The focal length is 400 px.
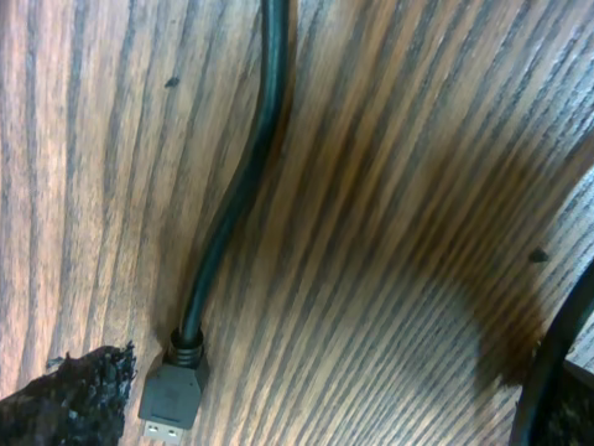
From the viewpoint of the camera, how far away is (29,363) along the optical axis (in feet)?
0.446

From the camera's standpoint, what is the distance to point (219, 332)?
10.9cm

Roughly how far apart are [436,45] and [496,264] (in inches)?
1.79

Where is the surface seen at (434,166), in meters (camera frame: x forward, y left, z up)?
(0.075, -0.026, 0.011)

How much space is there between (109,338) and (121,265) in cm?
2.9

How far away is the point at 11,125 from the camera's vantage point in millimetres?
93

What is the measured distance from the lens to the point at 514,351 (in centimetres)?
9.0

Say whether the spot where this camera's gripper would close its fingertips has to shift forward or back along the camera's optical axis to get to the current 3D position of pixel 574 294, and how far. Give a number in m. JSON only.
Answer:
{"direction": "back", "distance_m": 0.021}

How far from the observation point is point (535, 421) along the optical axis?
0.282ft

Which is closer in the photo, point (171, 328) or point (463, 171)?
point (463, 171)

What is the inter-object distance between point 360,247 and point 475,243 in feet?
0.078

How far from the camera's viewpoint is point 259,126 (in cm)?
7.8

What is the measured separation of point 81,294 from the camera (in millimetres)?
114

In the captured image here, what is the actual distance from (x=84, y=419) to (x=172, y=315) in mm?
32

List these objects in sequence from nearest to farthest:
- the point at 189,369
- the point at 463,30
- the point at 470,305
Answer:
the point at 463,30 → the point at 470,305 → the point at 189,369

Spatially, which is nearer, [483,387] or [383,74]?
[383,74]

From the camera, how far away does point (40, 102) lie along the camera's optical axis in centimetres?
8.9

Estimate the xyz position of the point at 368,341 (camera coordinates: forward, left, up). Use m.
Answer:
(0.099, -0.018, -0.029)

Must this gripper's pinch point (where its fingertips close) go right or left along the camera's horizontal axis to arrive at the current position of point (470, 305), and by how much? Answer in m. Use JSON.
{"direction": "right", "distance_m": 0.031}

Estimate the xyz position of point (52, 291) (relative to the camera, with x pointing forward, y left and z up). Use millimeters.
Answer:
(117, 67, -19)

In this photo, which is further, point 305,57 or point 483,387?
point 483,387

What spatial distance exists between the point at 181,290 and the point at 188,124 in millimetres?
44

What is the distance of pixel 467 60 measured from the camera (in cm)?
6.5

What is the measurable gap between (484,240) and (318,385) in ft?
0.199

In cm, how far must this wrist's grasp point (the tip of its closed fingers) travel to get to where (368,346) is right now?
1.1

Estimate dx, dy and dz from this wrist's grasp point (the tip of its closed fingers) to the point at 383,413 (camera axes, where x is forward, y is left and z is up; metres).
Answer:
(0.015, -0.016, -0.018)

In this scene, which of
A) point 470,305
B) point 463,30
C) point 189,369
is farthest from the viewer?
point 189,369
